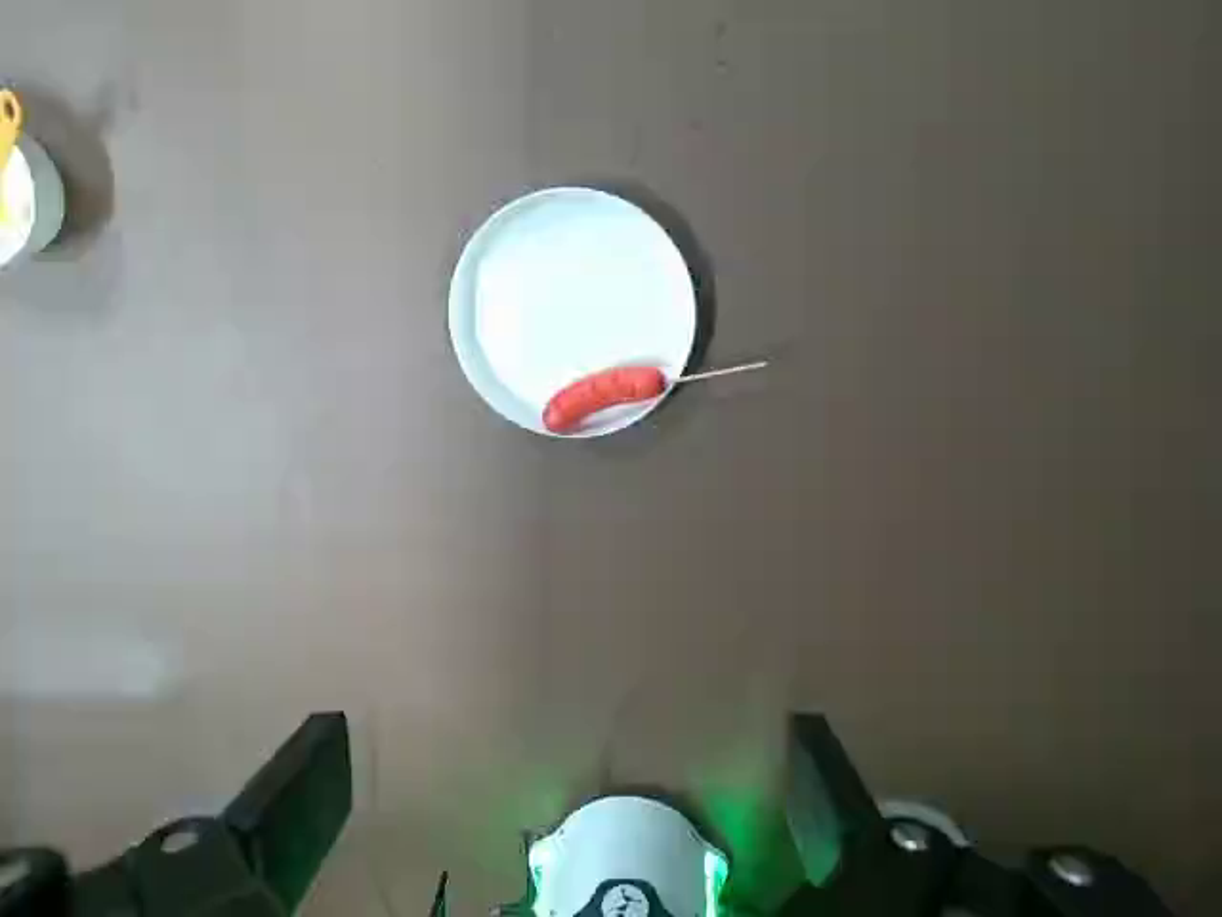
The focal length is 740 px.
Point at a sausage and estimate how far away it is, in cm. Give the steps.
Pixel: (631, 383)
Opposite edges: (545, 415), (661, 371)
Span in pixels = √((661 − 545)² + (415 − 371)²) = 124 px
True span ≈ 9.4 cm
Depth = focal length × true span ÷ span in pixels = 740 × 9.4 ÷ 124 = 56.1 cm
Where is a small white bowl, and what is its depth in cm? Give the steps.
Pixel: (31, 180)
Opposite edges: (32, 140), (32, 255)
Span in pixels = 255 − 140 = 115 px
True span ≈ 8.1 cm
Depth = focal length × true span ÷ span in pixels = 740 × 8.1 ÷ 115 = 52.1 cm
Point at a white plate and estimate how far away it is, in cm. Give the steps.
Pixel: (569, 287)
Opposite edges: (457, 355), (676, 249)
Span in pixels = √((676 − 457)² + (355 − 249)²) = 243 px
True span ≈ 18.3 cm
Depth = focal length × true span ÷ span in pixels = 740 × 18.3 ÷ 243 = 55.7 cm
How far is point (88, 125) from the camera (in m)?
0.545
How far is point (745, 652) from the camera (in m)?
0.640
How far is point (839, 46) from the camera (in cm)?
50.9
